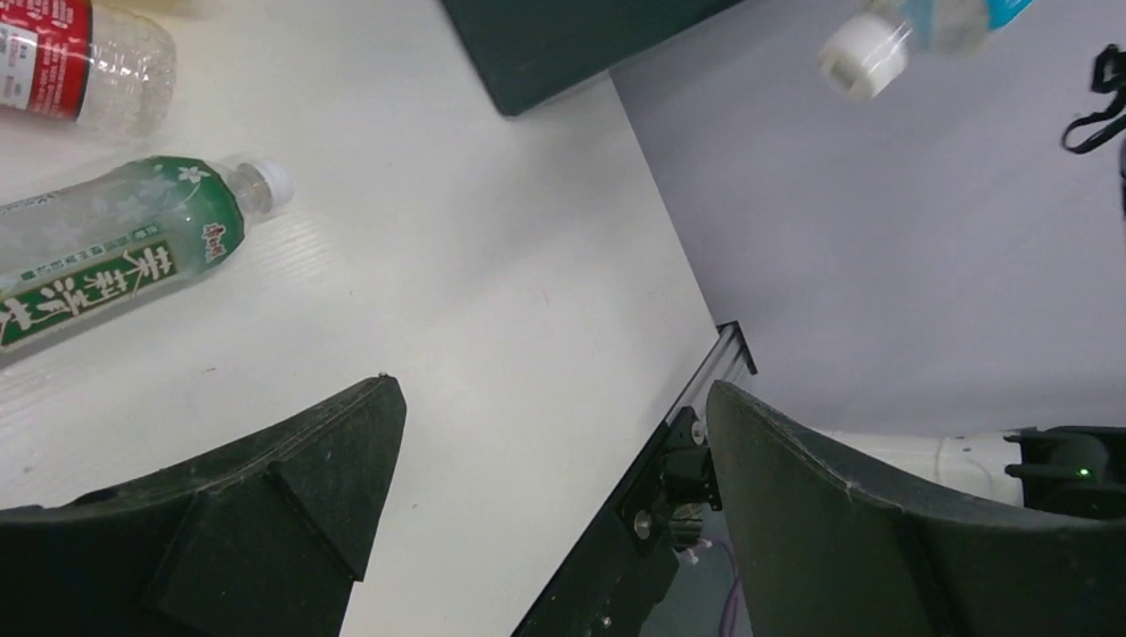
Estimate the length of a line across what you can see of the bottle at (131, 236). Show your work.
Physical span ≈ 5.7 cm
Edges: (106, 176), (153, 288)
Apparent span = √((153 - 106)² + (288 - 176)²) = 121 px
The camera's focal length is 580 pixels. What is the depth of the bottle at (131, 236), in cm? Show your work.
Depth = focal length × physical span / apparent span = 580 × 5.7 / 121 = 27.3 cm
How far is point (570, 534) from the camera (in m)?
0.547
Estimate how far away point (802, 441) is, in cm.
9.9
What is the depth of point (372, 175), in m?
0.452
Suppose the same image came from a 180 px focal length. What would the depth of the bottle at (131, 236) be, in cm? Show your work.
Depth = focal length × physical span / apparent span = 180 × 5.7 / 121 = 8.5 cm
